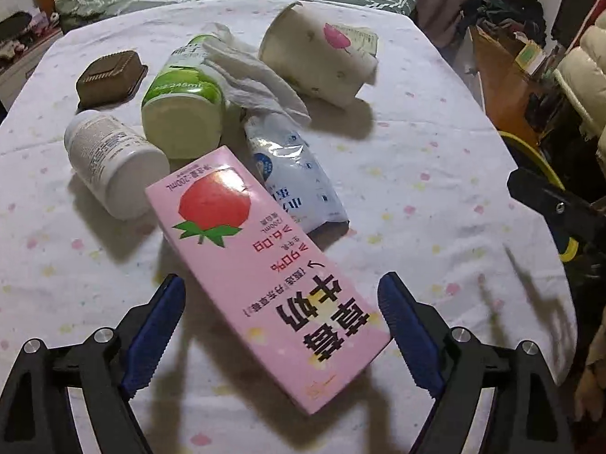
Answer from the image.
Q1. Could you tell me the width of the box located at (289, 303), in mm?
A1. The breadth of the box located at (289, 303) is about 46 mm.

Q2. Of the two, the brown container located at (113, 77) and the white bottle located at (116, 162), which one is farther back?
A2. As for the brown container located at (113, 77) and the white bottle located at (116, 162), the farther away is the brown container.

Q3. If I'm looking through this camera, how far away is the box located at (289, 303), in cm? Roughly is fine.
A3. The range from the camera to the box located at (289, 303) is 10 cm.

